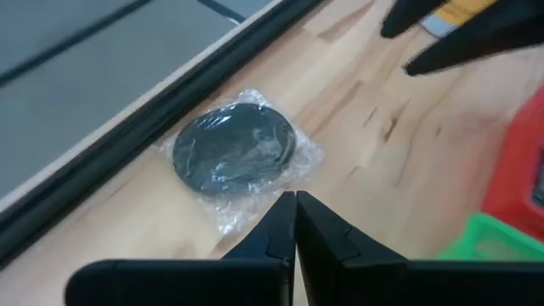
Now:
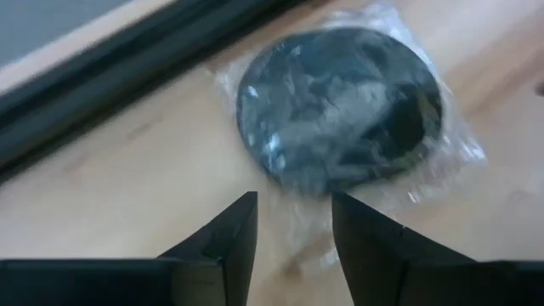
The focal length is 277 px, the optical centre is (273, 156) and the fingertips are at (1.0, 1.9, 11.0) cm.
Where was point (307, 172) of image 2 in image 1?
[235, 184]
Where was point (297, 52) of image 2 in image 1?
[203, 123]
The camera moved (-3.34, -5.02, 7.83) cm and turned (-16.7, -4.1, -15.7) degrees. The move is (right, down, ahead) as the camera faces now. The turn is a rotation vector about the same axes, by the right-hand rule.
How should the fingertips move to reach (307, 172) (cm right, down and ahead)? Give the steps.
Match in image 1: (235, 184)
Lens distortion: small
Without the rotation = (235, 184) rotated by (16.7, 4.1, 15.7) degrees = (259, 95)
Disparity in y = 95 - 172 = -77 px
Pixels from centre = 95 - 156 = -61 px
Depth = (focal length * move down - pixels from centre * move ahead) / disparity = (277 * (-5.02) - (-61) * 7.83) / (-77) = (-1390.54 - (-477.63)) / (-77) = -912.91 / (-77) = 11.9 cm
Right of the camera = (x - centre x) * depth / focal length = (307 - 273) * 11.9 / 277 = 1.5 cm
Down from the camera = (y - centre y) * depth / focal length = (172 - 156) * 11.9 / 277 = 0.7 cm
Offset = (right, down, depth) - fingertips = (1.5, 0.7, 11.9) - (1.0, 1.9, 11.0) = (0.5, -1.2, 0.9) cm
Between the fingers? maybe
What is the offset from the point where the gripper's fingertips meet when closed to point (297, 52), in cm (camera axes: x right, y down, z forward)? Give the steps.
Match in image 1: (203, 123)
Lens distortion: small
Without the rotation = (203, 123) rotated by (16.7, 4.1, 15.7) degrees = (242, 21)
Disparity in x = 242 - 297 = -55 px
Pixels from centre = 242 - 273 = -31 px
Depth = (focal length * move right - pixels from centre * move ahead) / disparity = (277 * (-3.34) - (-31) * 7.83) / (-55) = (-925.18 - (-242.73)) / (-55) = -682.45 / (-55) = 12.4 cm
Right of the camera = (x - centre x) * depth / focal length = (297 - 273) * 12.4 / 277 = 1.1 cm
Down from the camera = (y - centre y) * depth / focal length = (52 - 156) * 12.4 / 277 = -4.7 cm
Offset = (right, down, depth) - fingertips = (1.1, -4.7, 12.4) - (1.0, 1.9, 11.0) = (0.1, -6.6, 1.4) cm
Between the fingers? no
